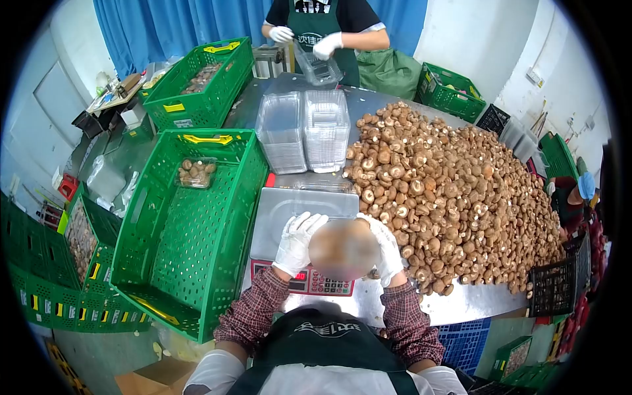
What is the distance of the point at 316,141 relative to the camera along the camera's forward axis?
568 millimetres

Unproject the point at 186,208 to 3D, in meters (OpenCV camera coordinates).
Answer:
(-0.456, 0.069, 0.664)

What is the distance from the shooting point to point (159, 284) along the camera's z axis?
0.52 metres

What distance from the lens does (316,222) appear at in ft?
1.47

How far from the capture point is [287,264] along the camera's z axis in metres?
0.40

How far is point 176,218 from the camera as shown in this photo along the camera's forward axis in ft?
2.11

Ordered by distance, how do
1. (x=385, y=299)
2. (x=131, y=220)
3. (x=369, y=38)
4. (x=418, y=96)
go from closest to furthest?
(x=385, y=299), (x=131, y=220), (x=369, y=38), (x=418, y=96)

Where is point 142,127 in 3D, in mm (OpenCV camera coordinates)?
(-1746, -661, 1536)

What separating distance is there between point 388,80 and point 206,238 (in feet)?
5.37

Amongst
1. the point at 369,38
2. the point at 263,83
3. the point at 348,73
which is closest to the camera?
the point at 369,38

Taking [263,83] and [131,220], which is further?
[263,83]

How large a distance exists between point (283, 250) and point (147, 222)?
52.1 centimetres

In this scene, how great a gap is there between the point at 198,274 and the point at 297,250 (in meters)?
0.41

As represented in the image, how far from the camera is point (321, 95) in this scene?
0.61 m

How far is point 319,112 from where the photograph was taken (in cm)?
62.1

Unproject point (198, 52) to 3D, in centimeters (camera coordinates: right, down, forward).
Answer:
(-68.5, -86.4, 91.8)

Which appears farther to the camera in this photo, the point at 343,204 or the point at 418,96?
the point at 418,96

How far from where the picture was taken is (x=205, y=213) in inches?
25.71

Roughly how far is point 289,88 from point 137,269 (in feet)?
3.07

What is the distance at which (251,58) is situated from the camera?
38.55 inches

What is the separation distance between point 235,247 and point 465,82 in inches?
90.63

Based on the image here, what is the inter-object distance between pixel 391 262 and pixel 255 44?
1852 millimetres

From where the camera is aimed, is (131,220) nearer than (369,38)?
Yes
